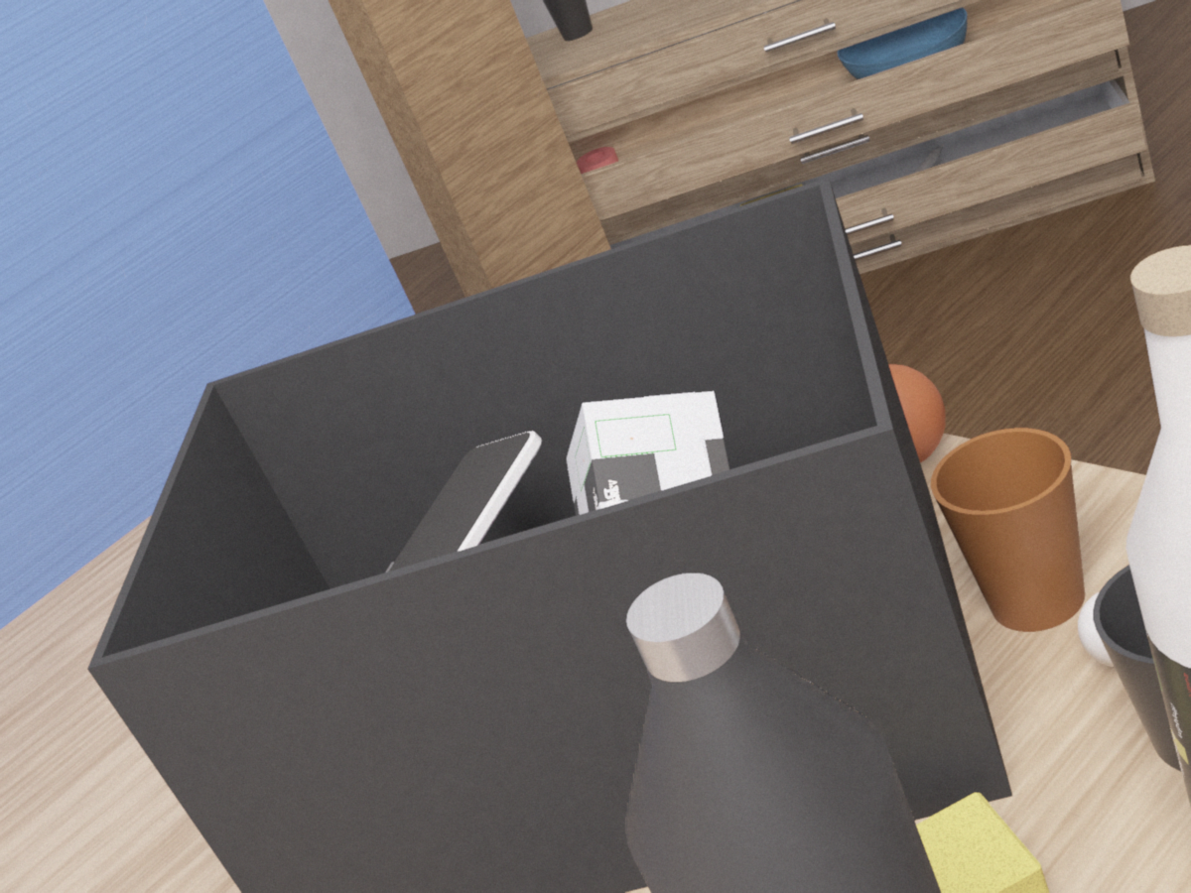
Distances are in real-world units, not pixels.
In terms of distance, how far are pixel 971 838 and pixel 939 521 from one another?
28.1cm

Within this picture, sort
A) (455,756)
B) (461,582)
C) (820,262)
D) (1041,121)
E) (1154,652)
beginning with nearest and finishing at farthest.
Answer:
(1154,652)
(461,582)
(455,756)
(820,262)
(1041,121)

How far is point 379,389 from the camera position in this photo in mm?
981

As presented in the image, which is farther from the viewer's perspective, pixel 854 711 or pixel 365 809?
pixel 365 809

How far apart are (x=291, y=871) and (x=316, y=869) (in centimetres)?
1.3

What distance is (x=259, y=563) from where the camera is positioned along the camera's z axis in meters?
0.969

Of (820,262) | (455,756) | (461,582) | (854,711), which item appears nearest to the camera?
(854,711)

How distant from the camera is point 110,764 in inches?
43.27

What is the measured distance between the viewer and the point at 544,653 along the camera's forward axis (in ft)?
2.488

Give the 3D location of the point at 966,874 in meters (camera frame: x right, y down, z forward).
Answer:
(0.162, 0.188, 0.733)

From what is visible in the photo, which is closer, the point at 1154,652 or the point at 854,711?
the point at 854,711

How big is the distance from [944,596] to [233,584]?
1.319 ft

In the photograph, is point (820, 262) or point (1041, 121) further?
point (1041, 121)

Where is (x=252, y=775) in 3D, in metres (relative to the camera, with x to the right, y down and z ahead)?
(-0.164, 0.158, 0.801)

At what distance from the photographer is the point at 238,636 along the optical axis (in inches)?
29.75

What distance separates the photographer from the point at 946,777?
0.795 metres

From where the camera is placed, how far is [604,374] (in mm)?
973

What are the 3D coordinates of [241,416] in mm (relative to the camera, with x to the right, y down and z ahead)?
(-210, -18, 992)

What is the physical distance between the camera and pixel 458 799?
808 mm

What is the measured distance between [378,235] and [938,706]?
2.759 m

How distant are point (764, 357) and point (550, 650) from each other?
27.9 cm

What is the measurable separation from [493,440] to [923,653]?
335 mm

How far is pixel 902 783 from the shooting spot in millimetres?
798
